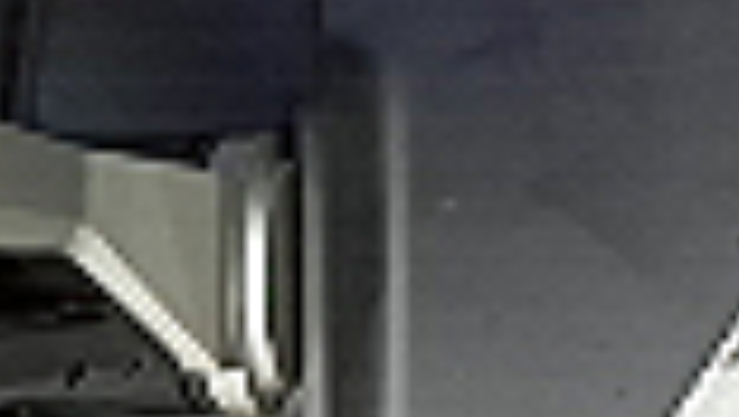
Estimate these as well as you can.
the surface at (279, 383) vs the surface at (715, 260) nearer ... the surface at (279, 383)
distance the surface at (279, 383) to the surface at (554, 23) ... 8.5 in
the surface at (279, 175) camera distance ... 14.4 in
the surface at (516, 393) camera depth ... 16.0 in
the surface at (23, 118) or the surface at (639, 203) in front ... the surface at (639, 203)
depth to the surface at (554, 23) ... 16.7 in
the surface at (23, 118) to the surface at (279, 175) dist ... 7.8 in
